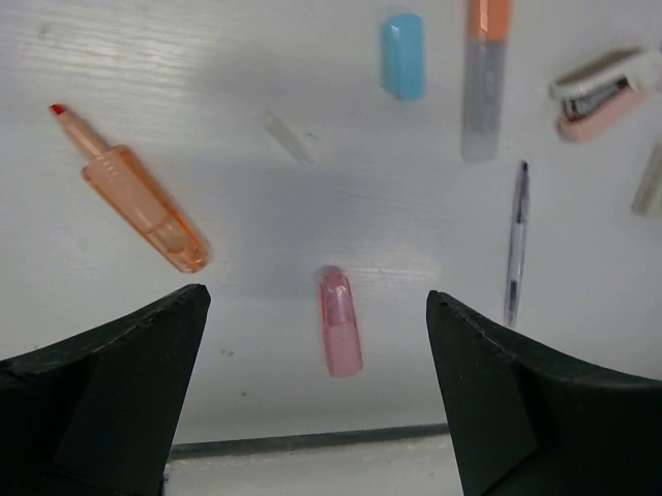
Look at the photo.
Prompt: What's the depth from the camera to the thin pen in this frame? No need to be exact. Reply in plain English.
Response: Its depth is about 12 inches.

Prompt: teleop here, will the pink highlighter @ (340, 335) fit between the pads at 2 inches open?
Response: Yes.

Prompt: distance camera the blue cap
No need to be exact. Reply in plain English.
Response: The camera is 9 inches from the blue cap.

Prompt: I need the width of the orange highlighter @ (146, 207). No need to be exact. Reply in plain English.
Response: Best guess: 1 inch.

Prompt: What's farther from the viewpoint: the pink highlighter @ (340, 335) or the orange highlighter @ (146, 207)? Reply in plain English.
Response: The pink highlighter is more distant.

